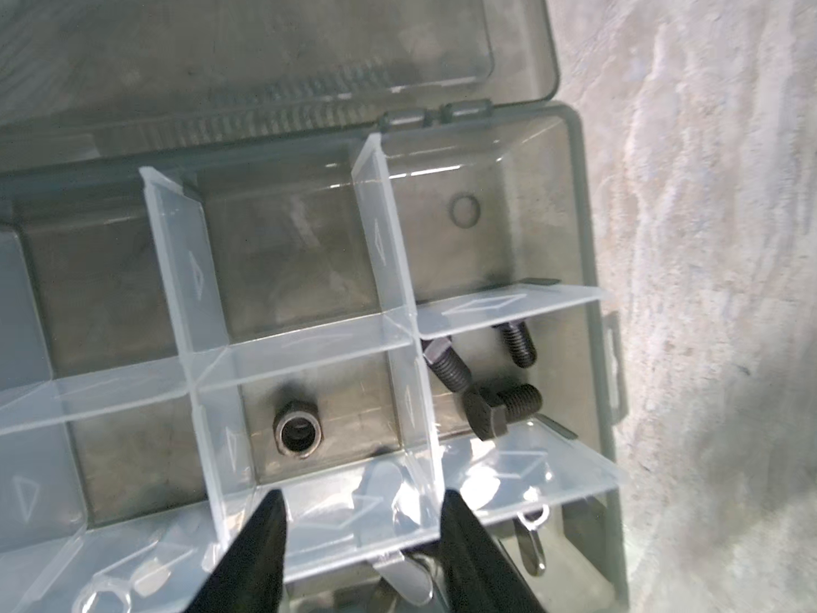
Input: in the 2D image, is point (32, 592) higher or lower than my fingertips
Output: lower
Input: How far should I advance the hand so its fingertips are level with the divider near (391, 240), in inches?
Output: 2 in
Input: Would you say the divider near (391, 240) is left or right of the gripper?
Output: right
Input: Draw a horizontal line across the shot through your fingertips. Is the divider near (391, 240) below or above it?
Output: above
